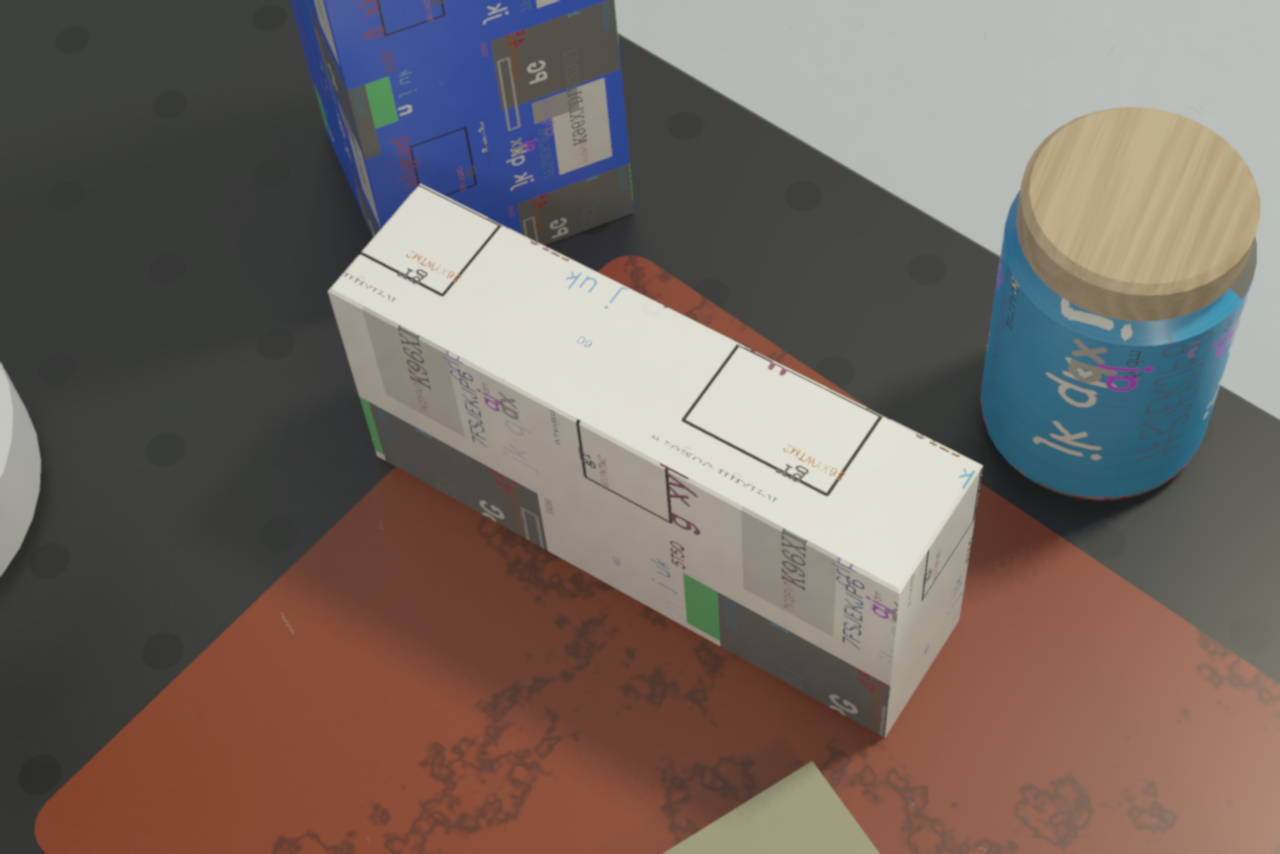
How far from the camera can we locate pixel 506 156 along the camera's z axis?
62.9 cm

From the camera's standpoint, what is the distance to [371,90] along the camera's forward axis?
0.585 meters

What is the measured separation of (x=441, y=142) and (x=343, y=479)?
100mm

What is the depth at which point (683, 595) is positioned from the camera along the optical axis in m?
0.583

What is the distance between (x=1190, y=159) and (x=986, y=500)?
4.62 inches

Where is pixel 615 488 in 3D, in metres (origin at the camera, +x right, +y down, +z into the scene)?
(-0.006, 0.015, 0.556)

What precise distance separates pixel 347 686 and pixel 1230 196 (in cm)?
26.2

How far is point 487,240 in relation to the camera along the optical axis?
56.9 centimetres

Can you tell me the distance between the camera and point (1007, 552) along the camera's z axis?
1.991 ft

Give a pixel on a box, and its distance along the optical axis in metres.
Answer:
[660,455], 0.532 metres

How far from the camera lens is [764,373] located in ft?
1.781

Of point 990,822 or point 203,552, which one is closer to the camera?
point 990,822

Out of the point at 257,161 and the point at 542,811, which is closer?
the point at 542,811

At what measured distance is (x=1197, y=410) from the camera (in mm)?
583

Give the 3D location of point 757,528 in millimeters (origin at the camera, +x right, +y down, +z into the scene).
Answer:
(28, 24, 527)

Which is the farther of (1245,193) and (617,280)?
(617,280)

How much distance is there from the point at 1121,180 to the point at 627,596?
0.568 ft

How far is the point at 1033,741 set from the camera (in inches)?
22.74
